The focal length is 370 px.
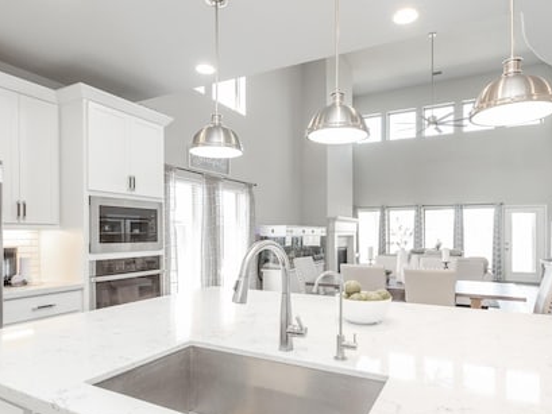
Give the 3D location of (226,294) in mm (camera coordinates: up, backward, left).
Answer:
(-560, -2344, 307)

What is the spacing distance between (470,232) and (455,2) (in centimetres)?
766

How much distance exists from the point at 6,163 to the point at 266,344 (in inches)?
95.8

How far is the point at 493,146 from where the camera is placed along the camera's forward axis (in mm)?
8639

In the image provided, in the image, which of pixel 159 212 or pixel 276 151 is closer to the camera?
pixel 159 212

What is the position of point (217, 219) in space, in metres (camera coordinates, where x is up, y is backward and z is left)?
(-0.19, -5.20, 0.78)

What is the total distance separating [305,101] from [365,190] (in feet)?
10.4

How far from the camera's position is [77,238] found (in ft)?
9.54

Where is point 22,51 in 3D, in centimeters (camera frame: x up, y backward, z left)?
(114, -299, 187)

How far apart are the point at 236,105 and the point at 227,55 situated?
128 inches

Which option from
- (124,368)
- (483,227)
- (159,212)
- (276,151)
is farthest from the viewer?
(483,227)

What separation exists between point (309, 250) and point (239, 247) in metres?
1.43

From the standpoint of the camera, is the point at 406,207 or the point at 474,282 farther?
the point at 406,207

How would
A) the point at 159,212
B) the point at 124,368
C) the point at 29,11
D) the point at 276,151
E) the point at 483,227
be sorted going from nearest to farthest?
1. the point at 124,368
2. the point at 29,11
3. the point at 159,212
4. the point at 276,151
5. the point at 483,227

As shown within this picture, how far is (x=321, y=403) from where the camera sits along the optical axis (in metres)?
1.10

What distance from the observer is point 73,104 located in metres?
3.03

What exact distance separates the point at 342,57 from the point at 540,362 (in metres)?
7.67

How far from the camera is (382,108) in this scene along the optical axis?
982cm

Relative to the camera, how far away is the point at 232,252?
19.0 feet

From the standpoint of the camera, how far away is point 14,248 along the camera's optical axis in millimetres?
2980

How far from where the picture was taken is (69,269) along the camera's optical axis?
2939mm

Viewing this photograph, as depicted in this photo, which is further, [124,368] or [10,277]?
[10,277]

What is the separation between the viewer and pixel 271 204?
6845 millimetres
